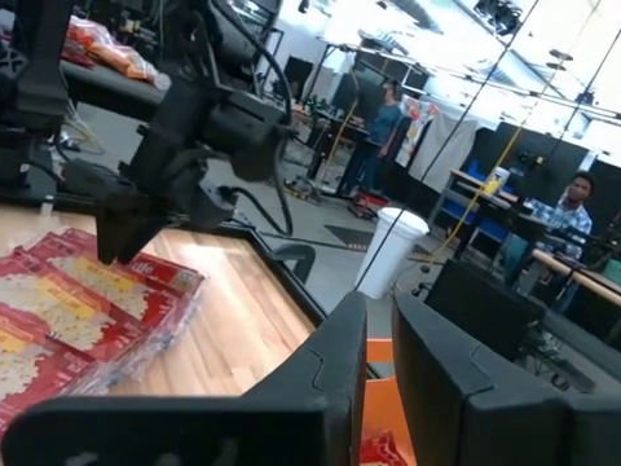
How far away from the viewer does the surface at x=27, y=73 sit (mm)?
514 millimetres
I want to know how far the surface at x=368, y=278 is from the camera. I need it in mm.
2832 millimetres
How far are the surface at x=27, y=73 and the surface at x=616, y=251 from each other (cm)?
313.7 centimetres
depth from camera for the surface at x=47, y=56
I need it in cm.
52.0 centimetres
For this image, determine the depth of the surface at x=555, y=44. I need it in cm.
408.7 centimetres
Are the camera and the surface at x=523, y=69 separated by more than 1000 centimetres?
no
